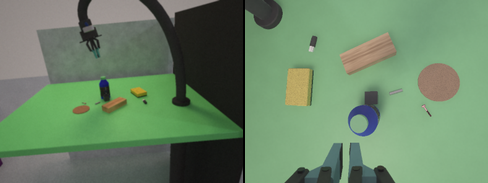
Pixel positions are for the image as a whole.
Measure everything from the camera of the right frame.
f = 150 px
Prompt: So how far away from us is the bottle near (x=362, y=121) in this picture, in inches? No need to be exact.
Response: The estimated depth of the bottle near (x=362, y=121) from the camera is 10 in.

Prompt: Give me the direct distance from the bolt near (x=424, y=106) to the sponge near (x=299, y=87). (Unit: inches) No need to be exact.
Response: A straight line from the bolt near (x=424, y=106) to the sponge near (x=299, y=87) would be 13 in long.

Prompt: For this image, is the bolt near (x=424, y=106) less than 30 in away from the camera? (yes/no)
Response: Yes

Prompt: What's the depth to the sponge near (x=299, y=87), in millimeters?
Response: Seen from the camera, the sponge near (x=299, y=87) lies at a depth of 389 mm.

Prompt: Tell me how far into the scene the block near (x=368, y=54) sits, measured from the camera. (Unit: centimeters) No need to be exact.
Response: The z-distance from the camera to the block near (x=368, y=54) is 36 cm.

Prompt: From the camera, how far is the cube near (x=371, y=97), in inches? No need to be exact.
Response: The cube near (x=371, y=97) appears at a camera distance of 14 in.

